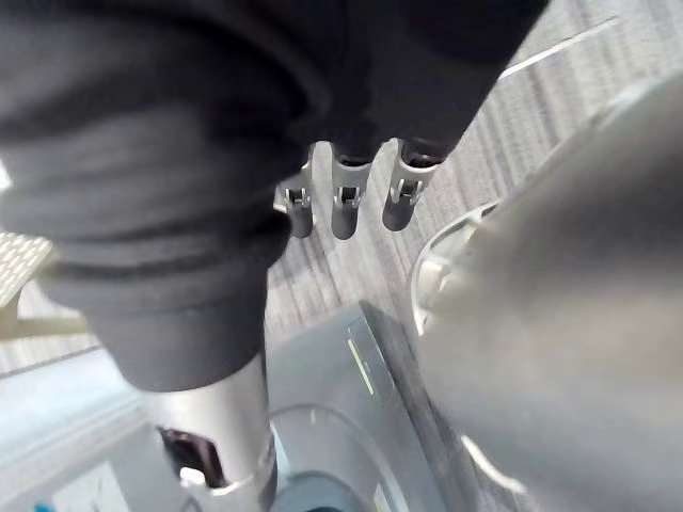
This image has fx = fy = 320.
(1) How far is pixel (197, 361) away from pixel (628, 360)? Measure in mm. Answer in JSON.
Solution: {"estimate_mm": 110}
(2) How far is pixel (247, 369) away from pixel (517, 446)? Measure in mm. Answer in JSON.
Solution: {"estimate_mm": 118}
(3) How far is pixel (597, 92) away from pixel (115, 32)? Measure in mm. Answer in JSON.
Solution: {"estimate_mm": 659}
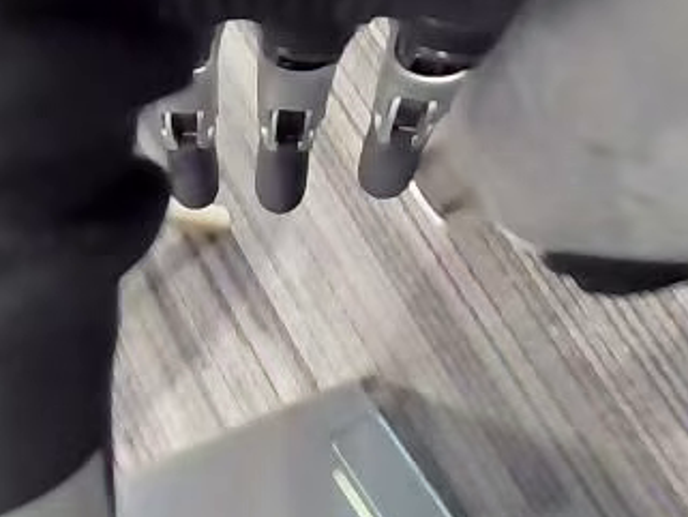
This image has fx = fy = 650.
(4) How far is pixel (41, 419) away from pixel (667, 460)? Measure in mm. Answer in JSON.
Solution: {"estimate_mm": 464}
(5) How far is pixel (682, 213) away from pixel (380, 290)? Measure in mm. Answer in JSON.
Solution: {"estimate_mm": 413}
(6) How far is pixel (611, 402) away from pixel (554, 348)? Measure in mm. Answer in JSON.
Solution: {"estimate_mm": 49}
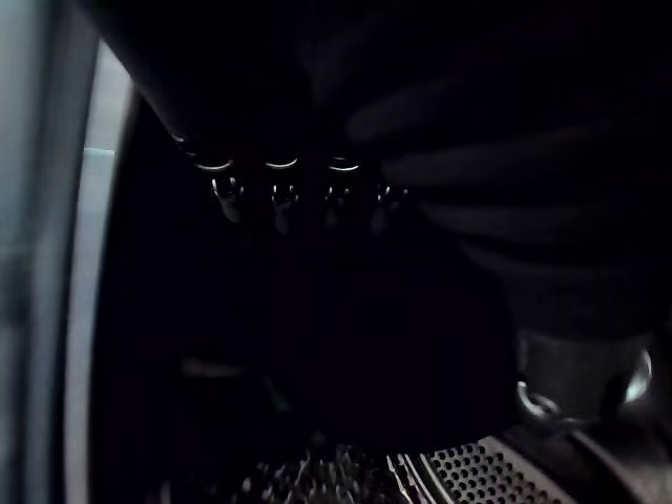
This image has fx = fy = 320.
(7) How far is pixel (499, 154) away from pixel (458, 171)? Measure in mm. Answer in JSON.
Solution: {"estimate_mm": 10}
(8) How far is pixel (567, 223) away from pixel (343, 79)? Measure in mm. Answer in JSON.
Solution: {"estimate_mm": 64}
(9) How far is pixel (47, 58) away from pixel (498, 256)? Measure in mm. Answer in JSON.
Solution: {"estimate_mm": 170}
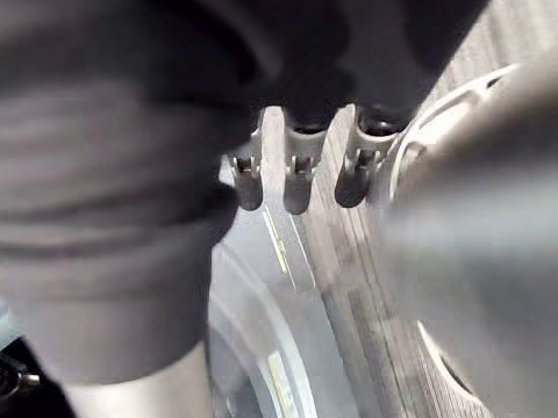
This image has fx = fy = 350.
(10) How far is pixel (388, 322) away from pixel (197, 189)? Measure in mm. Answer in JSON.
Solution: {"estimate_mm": 551}
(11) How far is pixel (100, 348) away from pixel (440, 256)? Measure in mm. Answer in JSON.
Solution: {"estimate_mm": 96}
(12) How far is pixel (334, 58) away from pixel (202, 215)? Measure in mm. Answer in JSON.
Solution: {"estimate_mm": 40}
